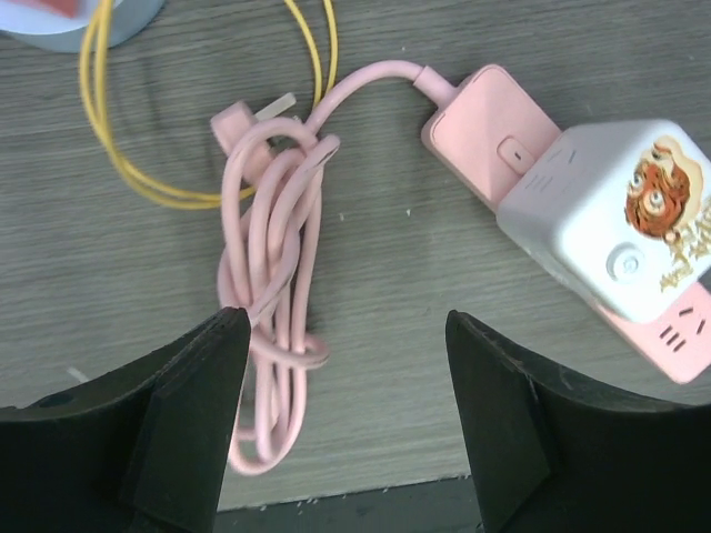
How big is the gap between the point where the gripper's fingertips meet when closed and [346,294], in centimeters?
8.7

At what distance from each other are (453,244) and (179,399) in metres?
0.172

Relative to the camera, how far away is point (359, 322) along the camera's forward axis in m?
0.241

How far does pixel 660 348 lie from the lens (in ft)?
0.748

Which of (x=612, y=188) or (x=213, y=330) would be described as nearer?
(x=213, y=330)

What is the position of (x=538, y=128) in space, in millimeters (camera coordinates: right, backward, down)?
(81, -192, -62)

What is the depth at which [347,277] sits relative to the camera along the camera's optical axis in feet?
0.766

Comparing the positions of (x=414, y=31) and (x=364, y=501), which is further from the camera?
(x=364, y=501)

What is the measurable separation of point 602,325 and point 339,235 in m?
0.163

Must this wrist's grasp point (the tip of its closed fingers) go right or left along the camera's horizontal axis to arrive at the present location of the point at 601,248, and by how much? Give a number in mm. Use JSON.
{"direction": "right", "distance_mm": 87}

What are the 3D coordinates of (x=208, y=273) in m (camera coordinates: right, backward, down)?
(-0.077, -0.227, 0.003)

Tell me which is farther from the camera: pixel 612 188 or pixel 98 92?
pixel 98 92

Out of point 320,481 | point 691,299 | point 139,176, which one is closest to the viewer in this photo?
point 139,176

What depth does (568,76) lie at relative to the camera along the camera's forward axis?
8.41 inches

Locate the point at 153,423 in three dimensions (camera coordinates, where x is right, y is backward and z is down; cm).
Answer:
(-3.8, -8.0, 2.9)

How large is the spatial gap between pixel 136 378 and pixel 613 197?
14.9 centimetres

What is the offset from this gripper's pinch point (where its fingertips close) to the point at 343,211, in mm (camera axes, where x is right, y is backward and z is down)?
(-3, -74, -48)

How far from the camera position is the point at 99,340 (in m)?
0.233

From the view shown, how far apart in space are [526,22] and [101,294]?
25.2cm

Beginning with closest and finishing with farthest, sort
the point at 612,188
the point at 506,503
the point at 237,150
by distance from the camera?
1. the point at 506,503
2. the point at 612,188
3. the point at 237,150

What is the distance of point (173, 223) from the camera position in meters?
0.219

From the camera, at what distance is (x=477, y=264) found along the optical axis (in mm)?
237

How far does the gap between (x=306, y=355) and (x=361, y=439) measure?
91 millimetres

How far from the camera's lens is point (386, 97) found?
0.689 ft

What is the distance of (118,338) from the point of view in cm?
23.3

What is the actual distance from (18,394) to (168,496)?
0.702ft

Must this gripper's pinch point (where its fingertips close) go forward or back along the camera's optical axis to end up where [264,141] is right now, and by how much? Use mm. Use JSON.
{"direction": "forward", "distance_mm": 30}
